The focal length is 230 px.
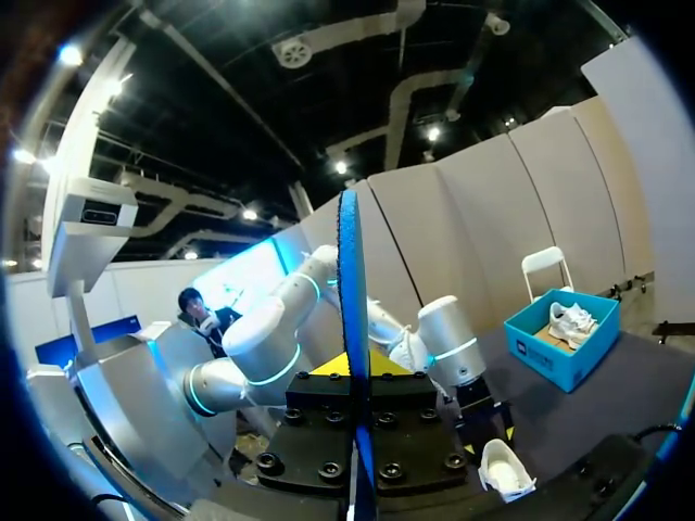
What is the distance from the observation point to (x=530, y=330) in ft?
2.364

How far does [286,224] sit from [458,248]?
4.450 meters

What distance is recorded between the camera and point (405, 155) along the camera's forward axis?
15.722ft

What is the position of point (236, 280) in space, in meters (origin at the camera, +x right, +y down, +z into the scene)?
(-1.187, 0.128, 1.908)

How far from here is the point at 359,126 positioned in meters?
3.994

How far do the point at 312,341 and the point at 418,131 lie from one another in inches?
189.15

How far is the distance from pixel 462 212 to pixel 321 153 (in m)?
3.564

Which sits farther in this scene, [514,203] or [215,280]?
[215,280]

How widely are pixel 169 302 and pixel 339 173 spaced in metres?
4.282

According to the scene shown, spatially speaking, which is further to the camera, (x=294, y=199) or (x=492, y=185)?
(x=294, y=199)

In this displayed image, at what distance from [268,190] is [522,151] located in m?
4.747

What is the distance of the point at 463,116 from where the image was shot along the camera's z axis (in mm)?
3934

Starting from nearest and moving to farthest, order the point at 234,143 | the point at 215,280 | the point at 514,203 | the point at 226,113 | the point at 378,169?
the point at 514,203 < the point at 215,280 < the point at 226,113 < the point at 234,143 < the point at 378,169

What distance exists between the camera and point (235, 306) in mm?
1908

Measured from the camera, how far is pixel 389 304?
1.789m

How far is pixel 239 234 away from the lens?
4.902 meters

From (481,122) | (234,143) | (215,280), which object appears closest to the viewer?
(215,280)

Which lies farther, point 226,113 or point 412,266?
point 226,113

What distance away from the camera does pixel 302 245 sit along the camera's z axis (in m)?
2.095

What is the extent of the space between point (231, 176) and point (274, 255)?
309.1cm

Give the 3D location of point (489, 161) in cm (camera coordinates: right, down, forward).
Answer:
(114.5, -95.9, 168.1)

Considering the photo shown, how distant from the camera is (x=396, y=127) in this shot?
4.284m

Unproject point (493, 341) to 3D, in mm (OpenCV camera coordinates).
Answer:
(588, 335, 870)
